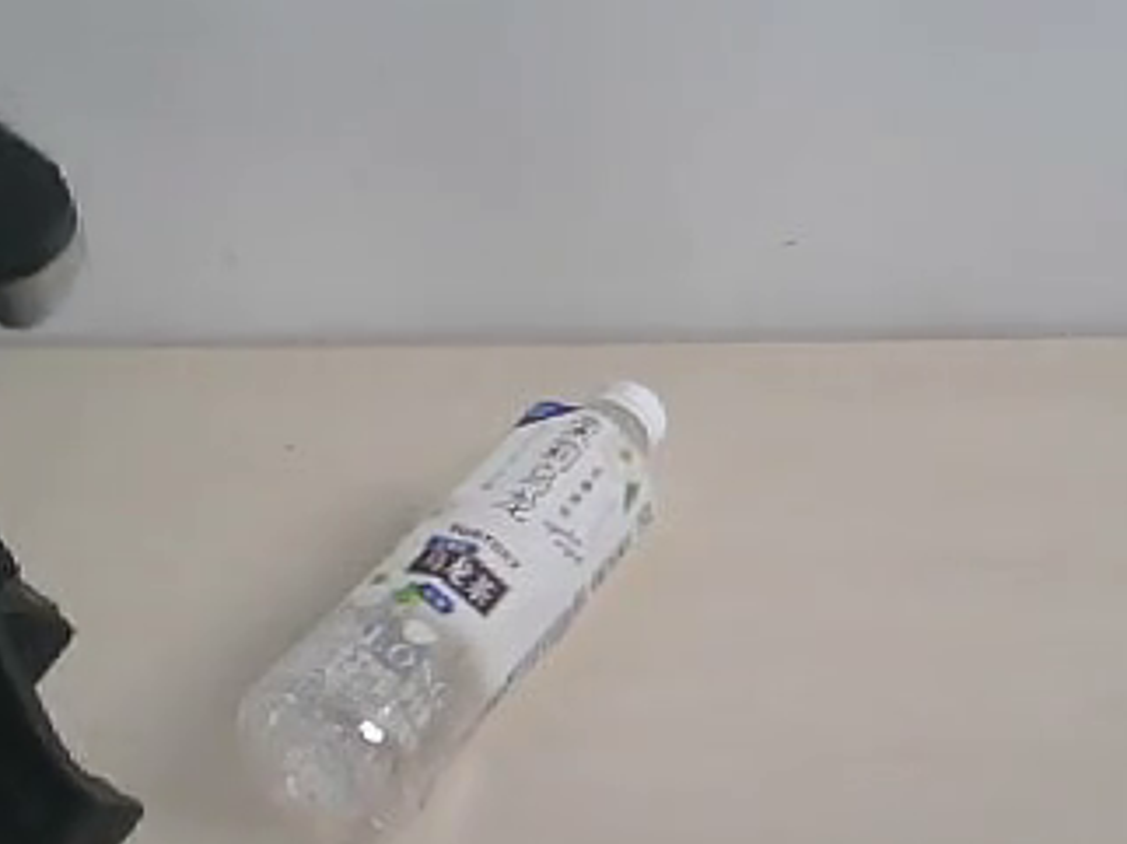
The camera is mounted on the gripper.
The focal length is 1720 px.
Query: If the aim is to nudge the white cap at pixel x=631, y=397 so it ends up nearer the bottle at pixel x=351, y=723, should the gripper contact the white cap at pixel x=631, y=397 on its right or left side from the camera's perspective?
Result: right
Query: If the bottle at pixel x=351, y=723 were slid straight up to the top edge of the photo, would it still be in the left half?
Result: yes
